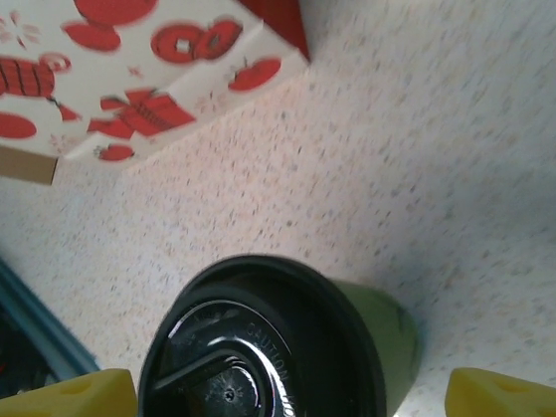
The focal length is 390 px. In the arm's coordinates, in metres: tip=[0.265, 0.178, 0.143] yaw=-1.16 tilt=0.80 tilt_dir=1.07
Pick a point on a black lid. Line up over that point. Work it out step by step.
Black lid: pixel (264, 383)
Where the gripper would land: (314, 378)
Offset right in the picture ≈ -0.016 m
Offset up in the picture ≈ -0.003 m
Picture right, in the arm's axes = (cos(yaw), sin(yaw)) = (cos(-1.16), sin(-1.16)) = (0.399, -0.917)
Picture up, in the arm's axes = (-sin(yaw), cos(yaw)) = (0.917, 0.399)
Move = offset right × picture right + offset up × picture up = -0.016 × (0.399, -0.917) + (-0.003) × (0.917, 0.399) = (-0.009, 0.013) m
New position = tip + move = (0.265, 0.178) + (-0.009, 0.013) = (0.256, 0.191) m
Distance to move = √((-0.009)² + 0.013²) = 0.016 m
Lined up before moving (within 0.02 m)? 0.016 < 0.02, so yes
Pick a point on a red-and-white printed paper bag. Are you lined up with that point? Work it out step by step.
Red-and-white printed paper bag: pixel (99, 82)
Where the gripper would land: (314, 378)
Offset right in the picture ≈ -0.159 m
Offset up in the picture ≈ 0.150 m
Picture right, in the arm's axes = (cos(yaw), sin(yaw)) = (cos(-1.16), sin(-1.16)) = (0.399, -0.917)
Picture up, in the arm's axes = (-sin(yaw), cos(yaw)) = (0.917, 0.399)
Move = offset right × picture right + offset up × picture up = -0.159 × (0.399, -0.917) + 0.150 × (0.917, 0.399) = (0.074, 0.206) m
New position = tip + move = (0.265, 0.178) + (0.074, 0.206) = (0.339, 0.384) m
Distance to move = √(0.074² + 0.206²) = 0.219 m
Lined up (within 0.02 m)? 0.219 ≥ 0.02, so no
